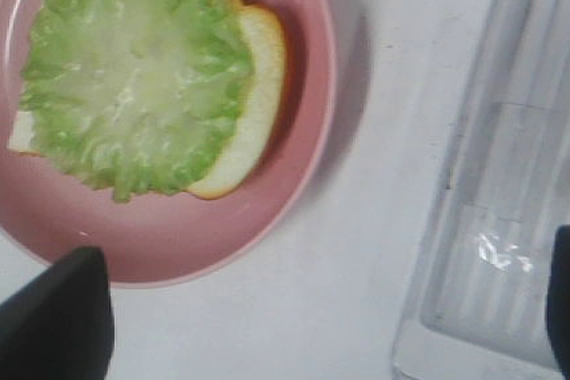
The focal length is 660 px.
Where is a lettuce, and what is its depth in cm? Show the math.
Position in the image: (132, 76)
Edge pixels: (35, 20), (233, 129)
Span in the image = √((233 − 35)² + (129 − 20)²) = 226 px
Actual span ≈ 11.3 cm
Distance from the camera = focal length × actual span ÷ span in the image = 660 × 11.3 ÷ 226 = 33.0 cm
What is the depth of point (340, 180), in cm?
32.8
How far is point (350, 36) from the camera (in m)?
0.322
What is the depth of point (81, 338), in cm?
10.6
